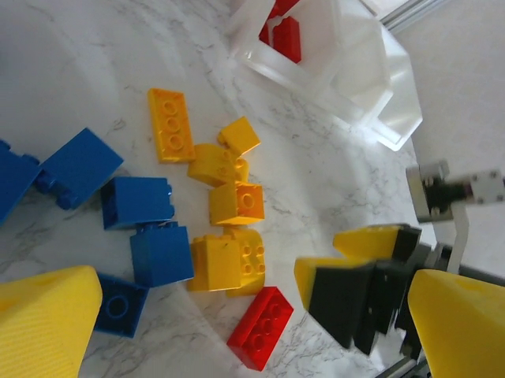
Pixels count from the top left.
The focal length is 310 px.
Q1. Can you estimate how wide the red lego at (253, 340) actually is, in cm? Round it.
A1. 4 centimeters

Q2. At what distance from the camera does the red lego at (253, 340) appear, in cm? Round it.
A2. 25 centimeters

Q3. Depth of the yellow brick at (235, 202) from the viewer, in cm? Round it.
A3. 25 centimeters

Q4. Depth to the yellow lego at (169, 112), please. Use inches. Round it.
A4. 11 inches

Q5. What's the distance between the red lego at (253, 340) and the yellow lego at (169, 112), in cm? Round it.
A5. 21 centimeters

